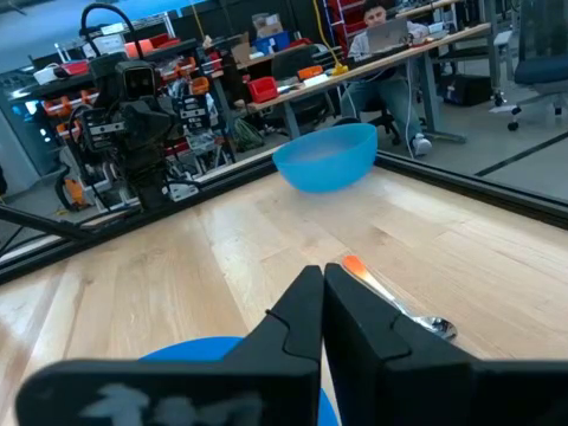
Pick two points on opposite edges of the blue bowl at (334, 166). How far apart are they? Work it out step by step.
True size ≈ 15.1 cm
Edges: (280, 173), (376, 147)
Size in pixels = sqrt((376 - 280)^2 + (173 - 147)^2) = 99 px
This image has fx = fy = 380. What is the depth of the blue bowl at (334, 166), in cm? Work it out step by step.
Depth = focal length * true size / size in pixels = 380 * 15.1 / 99 = 58.0 cm
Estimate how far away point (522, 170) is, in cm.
220.8
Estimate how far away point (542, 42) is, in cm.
244.2
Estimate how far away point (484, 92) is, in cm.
344.1
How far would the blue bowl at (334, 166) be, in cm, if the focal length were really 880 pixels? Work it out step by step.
Depth = focal length * true size / size in pixels = 880 * 15.1 / 99 = 134.2 cm
